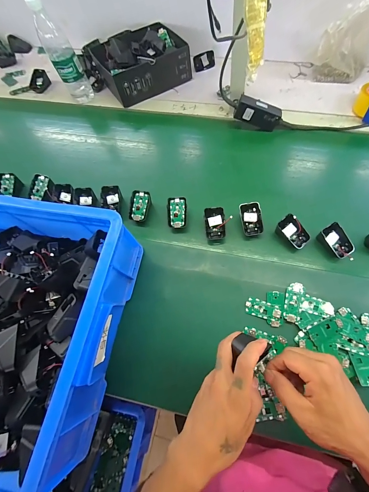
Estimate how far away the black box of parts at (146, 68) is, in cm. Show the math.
Edge pixels: (102, 79), (187, 42)
Physical size ≈ 27.7 cm
Size in pixels = √((187 − 102)² + (79 − 42)²) = 93 px
Focal length ≈ 230 px
Distance from the camera = focal length × physical size ÷ size in pixels = 230 × 27.7 ÷ 93 = 68.5 cm
